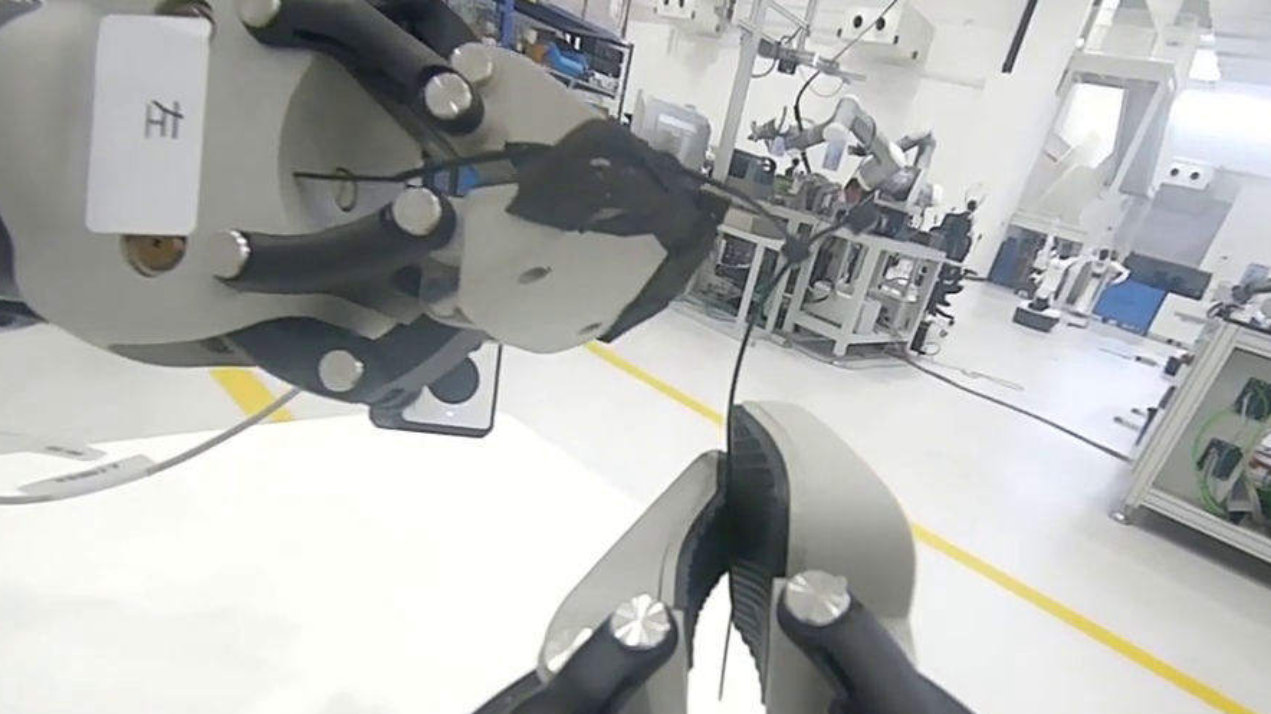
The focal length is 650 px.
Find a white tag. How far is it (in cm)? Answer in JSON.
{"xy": [148, 59], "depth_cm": 11.8}
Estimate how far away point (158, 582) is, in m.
0.38
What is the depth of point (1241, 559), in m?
2.72
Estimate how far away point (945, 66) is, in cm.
586.5
